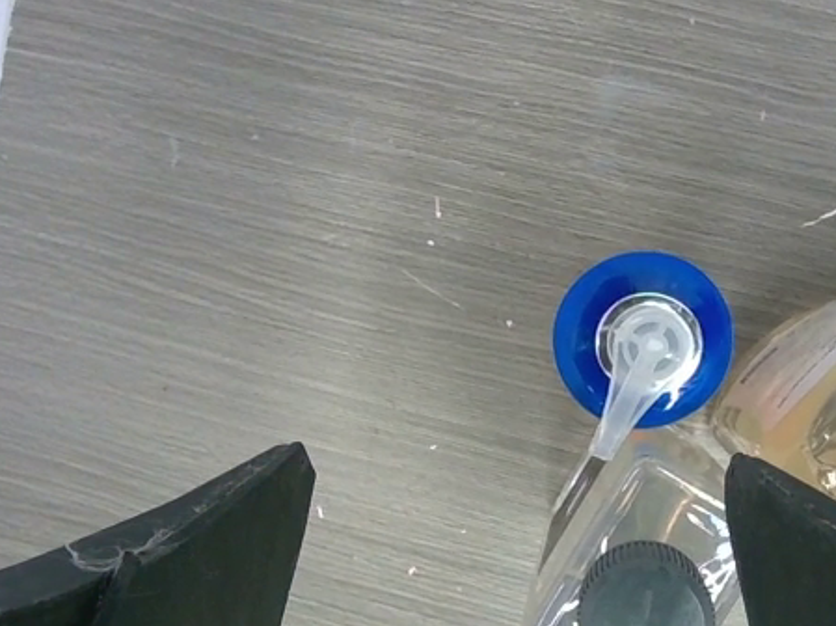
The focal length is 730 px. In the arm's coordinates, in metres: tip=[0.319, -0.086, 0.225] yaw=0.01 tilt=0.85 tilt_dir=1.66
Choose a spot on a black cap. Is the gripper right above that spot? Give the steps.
Black cap: pixel (645, 612)
Where the gripper would land: (557, 403)
Offset right in the image ≈ 0.030 m
Offset up in the image ≈ -0.041 m
Image right, in the arm's axes = (cos(yaw), sin(yaw)) = (cos(0.01), sin(0.01)) = (1.000, 0.010)
Image up, in the arm's axes = (-sin(yaw), cos(yaw)) = (-0.010, 1.000)
Move = offset right × image right + offset up × image up = 0.030 × (1.000, 0.010) + (-0.041) × (-0.010, 1.000) = (0.030, -0.041) m
New position = tip + move = (0.319, -0.086) + (0.030, -0.041) = (0.349, -0.127) m
Length of the move = √(0.030² + (-0.041)²) = 0.051 m
Lined up (within 0.02 m)? 0.051 ≥ 0.02, so no
